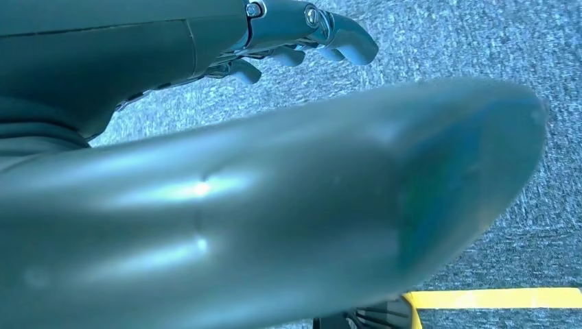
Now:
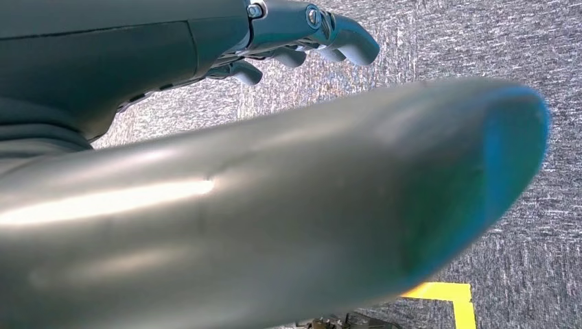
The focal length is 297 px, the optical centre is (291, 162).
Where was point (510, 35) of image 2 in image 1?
out of view
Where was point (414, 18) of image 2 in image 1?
out of view
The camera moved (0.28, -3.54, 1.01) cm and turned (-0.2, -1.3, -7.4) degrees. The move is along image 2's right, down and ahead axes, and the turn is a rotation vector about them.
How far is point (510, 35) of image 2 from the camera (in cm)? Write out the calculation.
In image 1: out of view, so can't triangulate
Estimated depth ≈ 55.8 cm
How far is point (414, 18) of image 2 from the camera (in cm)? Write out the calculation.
In image 1: out of view, so can't triangulate
Estimated depth ≈ 64.9 cm
